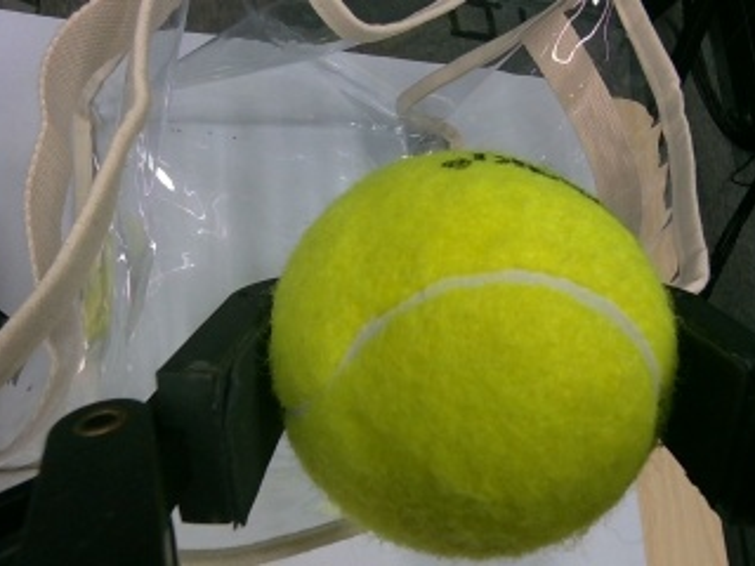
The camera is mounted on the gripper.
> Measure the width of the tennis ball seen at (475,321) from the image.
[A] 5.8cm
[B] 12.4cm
A
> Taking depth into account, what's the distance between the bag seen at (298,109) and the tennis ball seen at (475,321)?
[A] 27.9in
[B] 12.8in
B
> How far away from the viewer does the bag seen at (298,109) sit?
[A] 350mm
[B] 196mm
A
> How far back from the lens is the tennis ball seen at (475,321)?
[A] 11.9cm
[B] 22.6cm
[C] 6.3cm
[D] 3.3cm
C
